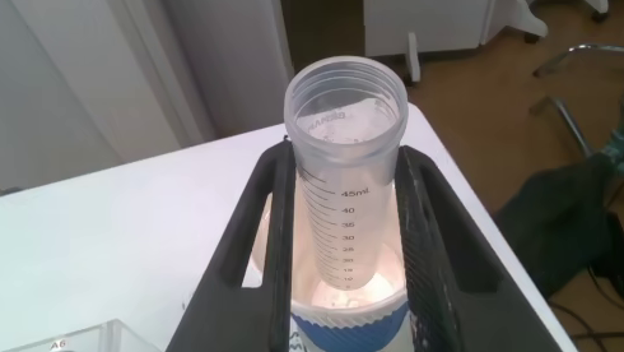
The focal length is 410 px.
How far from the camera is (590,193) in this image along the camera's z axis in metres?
0.87

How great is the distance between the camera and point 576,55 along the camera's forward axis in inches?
55.92

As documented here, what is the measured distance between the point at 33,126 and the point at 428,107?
3.902ft

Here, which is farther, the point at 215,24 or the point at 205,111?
the point at 205,111

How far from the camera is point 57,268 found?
274 mm

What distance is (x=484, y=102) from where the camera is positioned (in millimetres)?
1335

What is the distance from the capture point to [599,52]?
55.71 inches

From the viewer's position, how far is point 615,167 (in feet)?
2.92

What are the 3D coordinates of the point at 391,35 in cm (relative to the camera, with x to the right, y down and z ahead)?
(27.1, -47.9, 141.1)

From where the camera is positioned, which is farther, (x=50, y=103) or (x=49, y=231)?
(x=50, y=103)

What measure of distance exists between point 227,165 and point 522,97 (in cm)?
128.0

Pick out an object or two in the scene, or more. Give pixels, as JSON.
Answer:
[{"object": "emptied clear tube", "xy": [343, 174]}]

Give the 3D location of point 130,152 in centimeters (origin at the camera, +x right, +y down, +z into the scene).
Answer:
(-53.1, -6.9, 120.3)

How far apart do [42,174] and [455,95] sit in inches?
53.51

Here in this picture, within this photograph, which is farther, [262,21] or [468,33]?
[468,33]

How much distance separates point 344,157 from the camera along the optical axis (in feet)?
0.38

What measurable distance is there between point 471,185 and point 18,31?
1215 millimetres

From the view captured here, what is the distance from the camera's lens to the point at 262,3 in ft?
2.98
